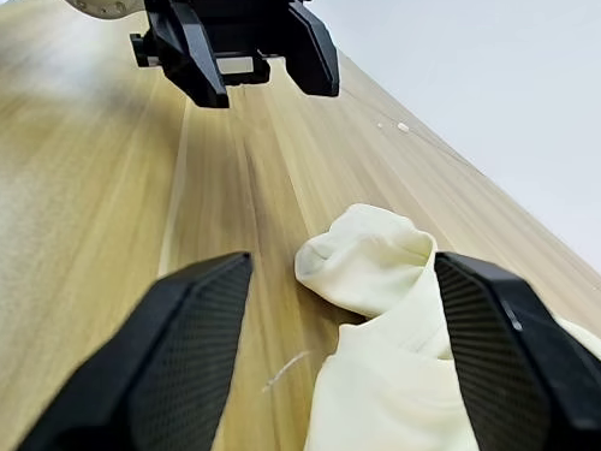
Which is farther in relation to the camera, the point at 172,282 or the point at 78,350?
the point at 78,350

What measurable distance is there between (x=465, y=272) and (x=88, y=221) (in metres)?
0.177

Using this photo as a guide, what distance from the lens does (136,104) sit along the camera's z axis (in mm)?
311

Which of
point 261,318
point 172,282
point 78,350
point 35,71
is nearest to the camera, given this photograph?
point 172,282

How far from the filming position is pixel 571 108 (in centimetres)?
60.6

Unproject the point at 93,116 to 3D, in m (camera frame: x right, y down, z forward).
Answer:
(-0.145, -0.076, 0.263)

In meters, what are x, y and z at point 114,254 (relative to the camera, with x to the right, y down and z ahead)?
(-0.088, 0.014, 0.177)

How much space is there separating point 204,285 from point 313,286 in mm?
141

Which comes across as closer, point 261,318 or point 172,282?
point 172,282

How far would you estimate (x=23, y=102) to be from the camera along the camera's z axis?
0.238 metres

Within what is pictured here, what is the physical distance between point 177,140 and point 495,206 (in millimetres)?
522

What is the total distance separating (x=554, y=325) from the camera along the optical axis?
6.1 cm

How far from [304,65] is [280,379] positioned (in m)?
0.162

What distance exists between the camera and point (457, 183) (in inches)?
23.69

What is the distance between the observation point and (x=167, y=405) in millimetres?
60

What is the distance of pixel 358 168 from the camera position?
44.1 cm

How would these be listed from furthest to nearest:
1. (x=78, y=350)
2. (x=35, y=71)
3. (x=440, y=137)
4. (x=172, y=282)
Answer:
(x=440, y=137) → (x=35, y=71) → (x=78, y=350) → (x=172, y=282)

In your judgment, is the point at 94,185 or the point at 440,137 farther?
the point at 440,137

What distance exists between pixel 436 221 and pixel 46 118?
0.370m

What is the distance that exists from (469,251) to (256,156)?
24.9 cm

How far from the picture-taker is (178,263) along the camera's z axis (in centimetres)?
18.9

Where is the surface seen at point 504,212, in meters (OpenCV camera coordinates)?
(0.334, -0.022, 0.589)

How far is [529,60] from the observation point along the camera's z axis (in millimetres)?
663
